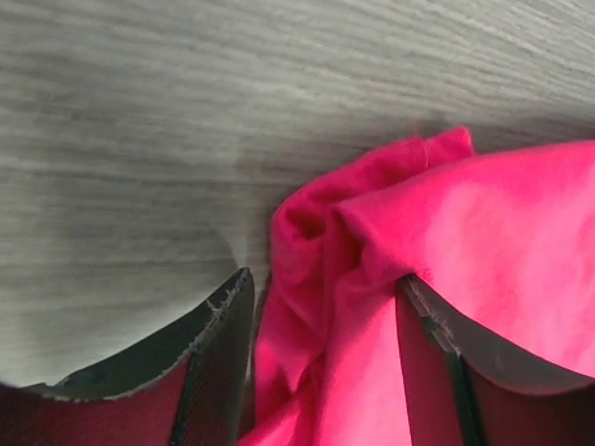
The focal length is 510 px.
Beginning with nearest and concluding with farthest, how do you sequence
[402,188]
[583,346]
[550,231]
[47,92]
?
[47,92]
[402,188]
[550,231]
[583,346]

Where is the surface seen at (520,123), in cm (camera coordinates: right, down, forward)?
(9.4, -4.2, 20.8)

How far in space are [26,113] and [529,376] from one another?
111 millimetres

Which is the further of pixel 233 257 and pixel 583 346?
pixel 583 346

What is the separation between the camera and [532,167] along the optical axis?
0.573ft

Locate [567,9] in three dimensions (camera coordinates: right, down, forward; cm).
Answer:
(11.2, -8.9, 20.0)

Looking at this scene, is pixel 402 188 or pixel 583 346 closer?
pixel 402 188

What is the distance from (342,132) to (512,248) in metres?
0.075

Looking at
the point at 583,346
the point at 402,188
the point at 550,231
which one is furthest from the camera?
the point at 583,346

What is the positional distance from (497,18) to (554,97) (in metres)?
0.057

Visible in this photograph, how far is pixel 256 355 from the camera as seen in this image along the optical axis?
0.532ft

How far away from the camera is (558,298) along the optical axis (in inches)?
8.33

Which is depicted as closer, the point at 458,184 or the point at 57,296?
the point at 57,296

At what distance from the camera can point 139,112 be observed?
126mm

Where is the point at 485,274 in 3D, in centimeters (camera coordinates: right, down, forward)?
(6.6, 1.8, 17.4)

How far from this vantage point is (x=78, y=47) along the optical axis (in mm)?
114

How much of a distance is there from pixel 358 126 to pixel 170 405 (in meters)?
0.116

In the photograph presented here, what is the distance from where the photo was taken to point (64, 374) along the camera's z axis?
0.138m

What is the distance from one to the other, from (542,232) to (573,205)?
2.0cm

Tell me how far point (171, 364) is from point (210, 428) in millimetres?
15

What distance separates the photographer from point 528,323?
20.4cm

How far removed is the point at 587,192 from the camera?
0.194 meters

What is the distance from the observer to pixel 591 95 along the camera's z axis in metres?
0.231
